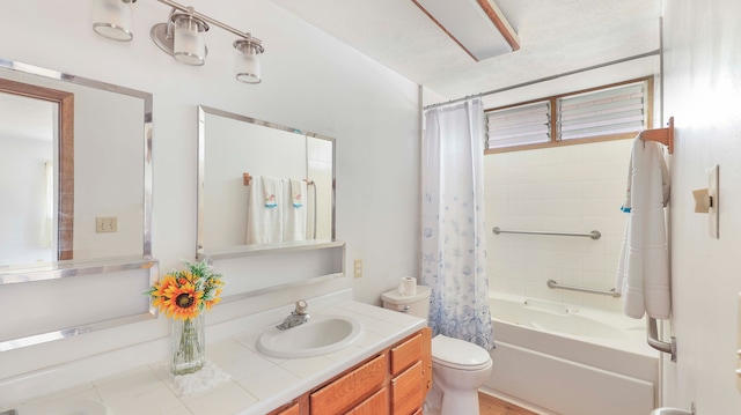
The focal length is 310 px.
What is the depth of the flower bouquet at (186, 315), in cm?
108.7
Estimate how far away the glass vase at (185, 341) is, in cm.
109.1
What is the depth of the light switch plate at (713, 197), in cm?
56.1
